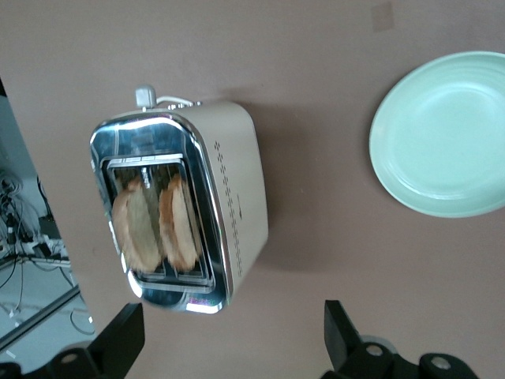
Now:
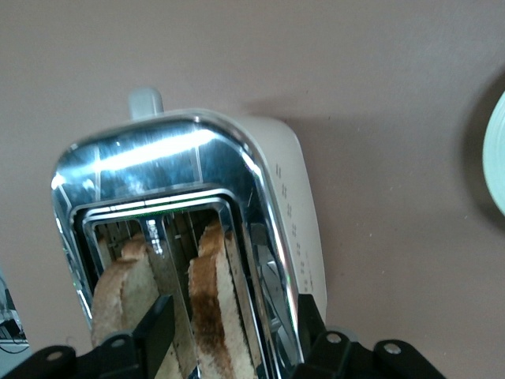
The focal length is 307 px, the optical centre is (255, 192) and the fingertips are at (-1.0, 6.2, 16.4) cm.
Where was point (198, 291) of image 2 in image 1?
[162, 206]
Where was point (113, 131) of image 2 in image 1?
[124, 117]
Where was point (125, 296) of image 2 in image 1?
[128, 207]
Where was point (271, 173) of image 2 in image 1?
[208, 148]
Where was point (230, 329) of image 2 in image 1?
[182, 229]
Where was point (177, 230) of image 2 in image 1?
[160, 174]
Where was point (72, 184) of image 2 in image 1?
[102, 145]
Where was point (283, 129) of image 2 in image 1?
[240, 113]
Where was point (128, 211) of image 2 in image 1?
[132, 162]
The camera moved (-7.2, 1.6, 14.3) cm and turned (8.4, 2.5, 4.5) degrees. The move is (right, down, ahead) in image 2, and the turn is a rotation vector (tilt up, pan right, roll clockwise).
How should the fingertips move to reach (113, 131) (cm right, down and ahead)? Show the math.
Same point in image 1: (124, 117)
Lens distortion: small
With the camera's turn undone = (124, 117) rotated by (-8.4, -2.5, -4.5) degrees = (107, 173)
Disparity in y = 173 - 131 = 42 px
Pixels from centre = 173 - 192 = -19 px
Depth = (focal length * move down - pixels from centre * move ahead) / disparity = (307 * 1.6 - (-19) * 14.3) / 42 = (491.2 - (-271.7)) / 42 = 762.9 / 42 = 18.2 cm
Right of the camera = (x - centre x) * depth / focal length = (113 - 255) * 18.2 / 307 = -8.4 cm
Down from the camera = (y - centre y) * depth / focal length = (131 - 192) * 18.2 / 307 = -3.6 cm
Offset = (right, down, depth) - fingertips = (-8.4, -3.6, 18.2) - (-1.0, 6.2, 16.4) = (-7.4, -9.8, 1.8) cm
Between the fingers? no
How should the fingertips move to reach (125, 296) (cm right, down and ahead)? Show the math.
Same point in image 1: (128, 207)
Lens distortion: small
With the camera's turn undone = (128, 207) rotated by (-8.4, -2.5, -4.5) degrees = (113, 264)
Disparity in y = 264 - 296 = -32 px
Pixels from centre = 264 - 192 = 72 px
Depth = (focal length * move down - pixels from centre * move ahead) / disparity = (307 * 1.6 - 72 * 14.3) / (-32) = (491.2 - 1029.6) / (-32) = -538.4 / (-32) = 16.8 cm
Right of the camera = (x - centre x) * depth / focal length = (125 - 255) * 16.8 / 307 = -7.1 cm
Down from the camera = (y - centre y) * depth / focal length = (296 - 192) * 16.8 / 307 = 5.7 cm
Offset = (right, down, depth) - fingertips = (-7.1, 5.7, 16.8) - (-1.0, 6.2, 16.4) = (-6.1, -0.5, 0.4) cm
Between the fingers? no
